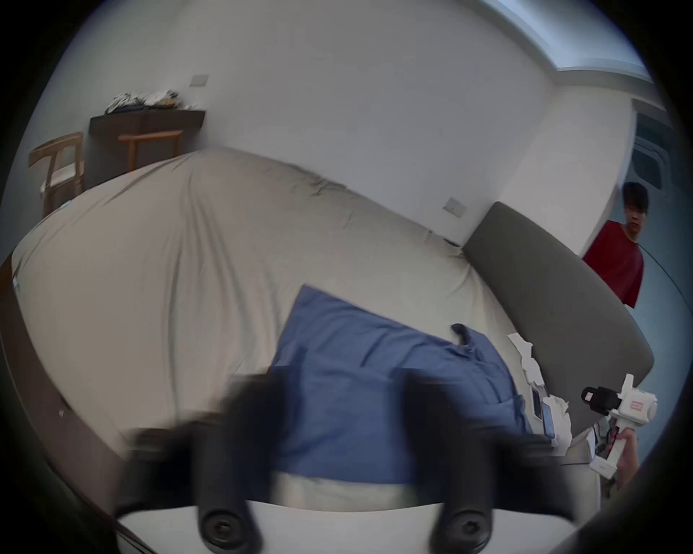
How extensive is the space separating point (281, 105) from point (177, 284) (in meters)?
1.325

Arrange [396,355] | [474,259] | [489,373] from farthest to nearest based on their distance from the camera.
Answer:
[474,259] → [489,373] → [396,355]

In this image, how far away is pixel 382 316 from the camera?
0.473m

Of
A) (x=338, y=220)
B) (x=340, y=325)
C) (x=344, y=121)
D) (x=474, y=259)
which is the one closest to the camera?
(x=340, y=325)

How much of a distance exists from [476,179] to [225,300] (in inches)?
63.63

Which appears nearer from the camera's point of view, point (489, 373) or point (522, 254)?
point (489, 373)

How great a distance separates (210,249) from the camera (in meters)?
0.391

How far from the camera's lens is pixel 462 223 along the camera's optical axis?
1.384 m

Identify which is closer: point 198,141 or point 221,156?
point 221,156

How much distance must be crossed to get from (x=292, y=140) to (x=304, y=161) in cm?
16.8

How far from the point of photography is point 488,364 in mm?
459

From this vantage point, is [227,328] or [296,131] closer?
[227,328]

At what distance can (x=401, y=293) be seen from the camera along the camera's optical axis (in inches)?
23.30

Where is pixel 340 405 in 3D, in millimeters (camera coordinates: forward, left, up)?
(204, 8, -144)

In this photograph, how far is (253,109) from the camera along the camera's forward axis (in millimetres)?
974

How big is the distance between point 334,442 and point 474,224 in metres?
1.676

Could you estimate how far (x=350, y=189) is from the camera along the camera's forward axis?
4.308 ft

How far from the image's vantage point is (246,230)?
502 mm

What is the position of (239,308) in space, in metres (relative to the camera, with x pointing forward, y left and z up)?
(0.327, 0.188, -0.054)

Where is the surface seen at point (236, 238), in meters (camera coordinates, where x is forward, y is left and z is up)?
(0.457, 0.274, 0.097)

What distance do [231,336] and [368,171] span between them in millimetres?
1281

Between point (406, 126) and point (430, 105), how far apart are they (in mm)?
229

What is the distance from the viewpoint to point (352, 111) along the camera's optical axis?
1003 mm
